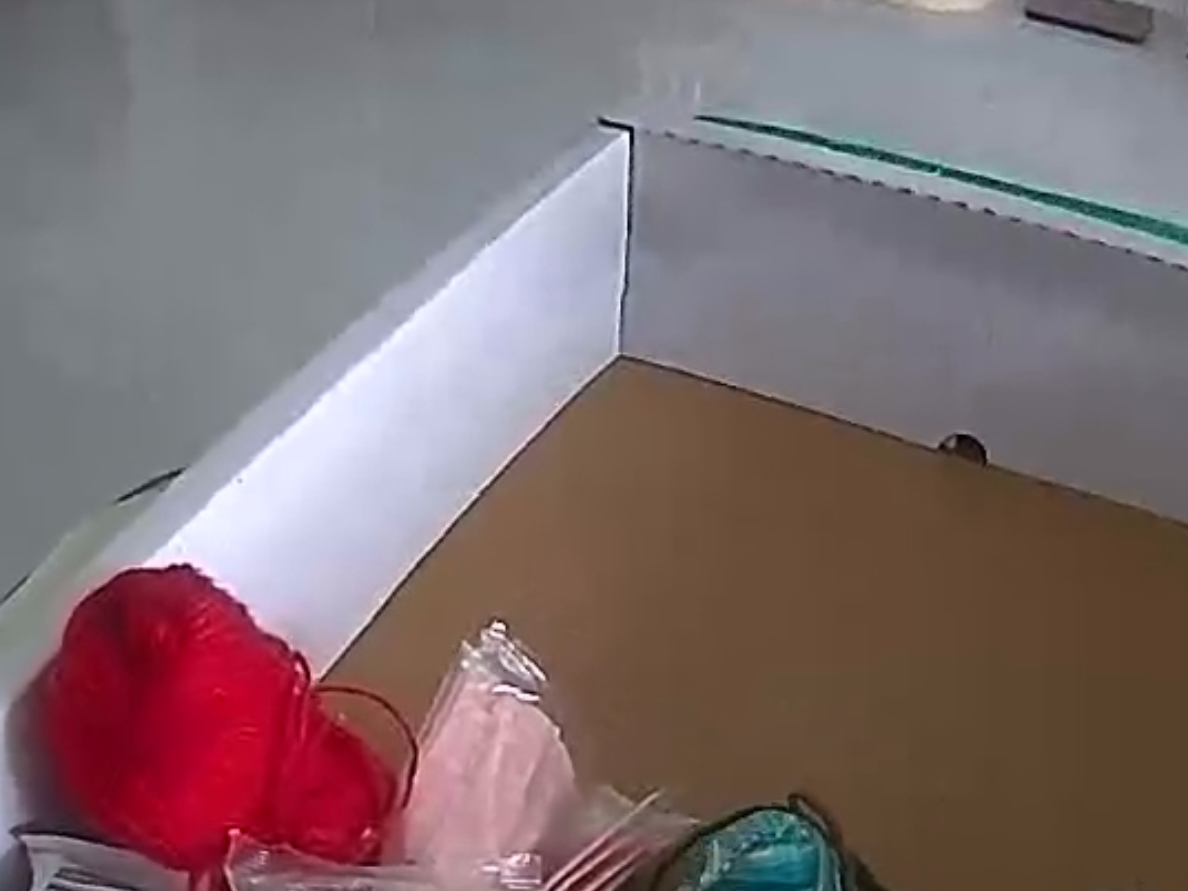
Operator: If a scanner swept across the photo starting from its right edge, which would it reach first, the teal pouch or the red yarn ball?
Robot: The teal pouch.
Operator: To touch the pink packet at (508, 756) and then the teal pouch, should the gripper travel to the left or right?
Robot: Right.
Operator: If the arm on the image's left takes whichever of the two is further left, which does it take, the red yarn ball or the pink packet at (508, 756)?
Robot: The red yarn ball.
Operator: If the photo is trimmed a little at a time from the top, which of the teal pouch or the red yarn ball gets cut off first?
Robot: The red yarn ball.
